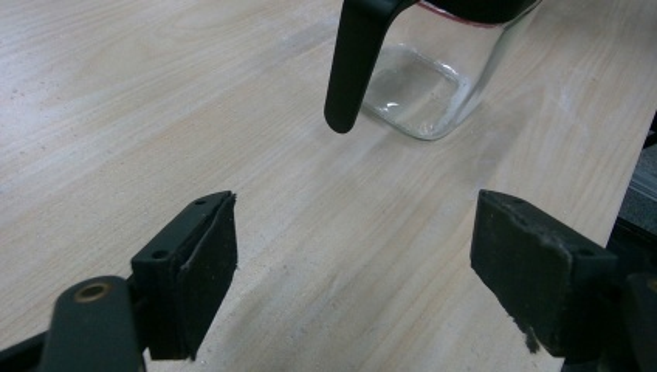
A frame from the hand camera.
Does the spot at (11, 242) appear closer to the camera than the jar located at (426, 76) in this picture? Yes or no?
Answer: Yes.
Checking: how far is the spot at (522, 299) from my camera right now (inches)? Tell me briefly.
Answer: Seen from the camera, the spot at (522, 299) lies at a depth of 3.0in.
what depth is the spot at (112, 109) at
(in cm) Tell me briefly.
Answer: Relative to the camera, the spot at (112, 109) sits at a depth of 16.7cm.
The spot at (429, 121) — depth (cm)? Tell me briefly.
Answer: The distance from the camera to the spot at (429, 121) is 18.3cm.
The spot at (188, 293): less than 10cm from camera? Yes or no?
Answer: Yes.
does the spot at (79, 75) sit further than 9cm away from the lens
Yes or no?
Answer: Yes.
